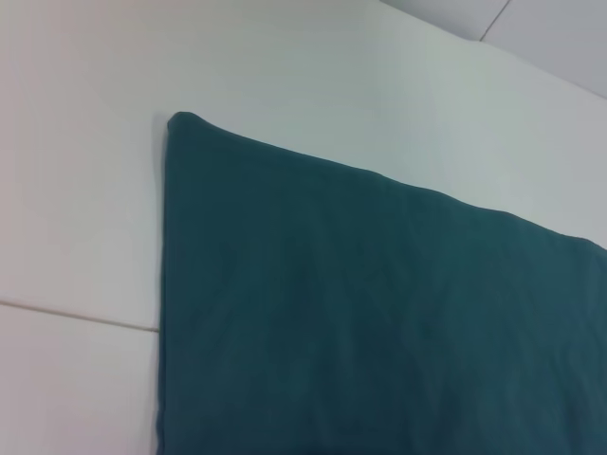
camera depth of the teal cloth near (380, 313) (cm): 38.0
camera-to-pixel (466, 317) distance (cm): 41.6
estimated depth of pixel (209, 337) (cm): 31.1
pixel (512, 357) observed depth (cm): 40.9
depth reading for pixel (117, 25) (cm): 46.2
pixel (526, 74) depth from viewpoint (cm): 81.7
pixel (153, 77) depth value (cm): 44.1
